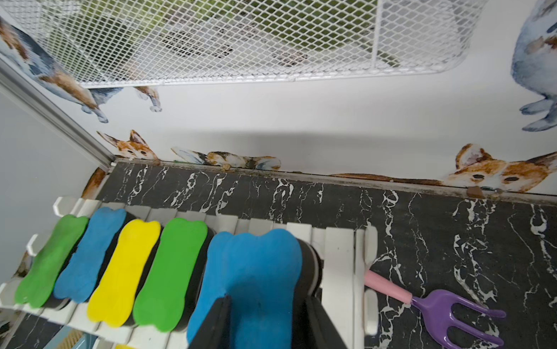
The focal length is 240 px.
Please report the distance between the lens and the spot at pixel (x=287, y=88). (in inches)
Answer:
Roughly 15.3in.
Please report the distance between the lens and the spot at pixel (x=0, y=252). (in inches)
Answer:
Roughly 19.7in.
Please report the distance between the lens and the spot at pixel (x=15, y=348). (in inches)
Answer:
Roughly 18.2in.
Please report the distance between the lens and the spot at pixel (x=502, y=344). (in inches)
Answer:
Roughly 13.0in.
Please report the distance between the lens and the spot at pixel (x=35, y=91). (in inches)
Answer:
Roughly 20.4in.
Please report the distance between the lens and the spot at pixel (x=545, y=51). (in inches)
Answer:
Roughly 11.0in.
